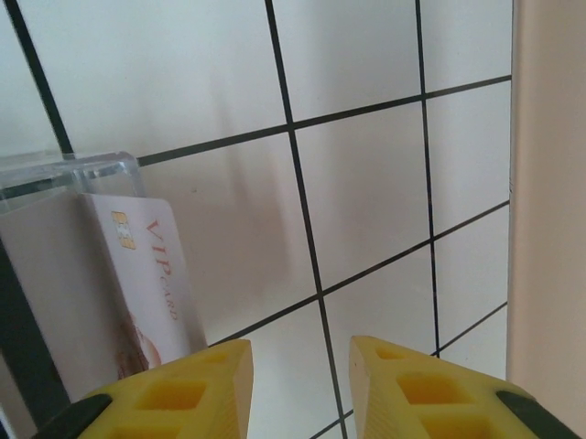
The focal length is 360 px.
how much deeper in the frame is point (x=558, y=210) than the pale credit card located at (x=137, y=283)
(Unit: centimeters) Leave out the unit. 19.5
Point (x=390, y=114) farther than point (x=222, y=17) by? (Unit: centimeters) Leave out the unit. 6.0
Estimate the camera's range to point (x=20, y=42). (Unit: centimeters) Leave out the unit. 12.6
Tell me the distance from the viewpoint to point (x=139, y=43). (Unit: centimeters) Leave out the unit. 14.4
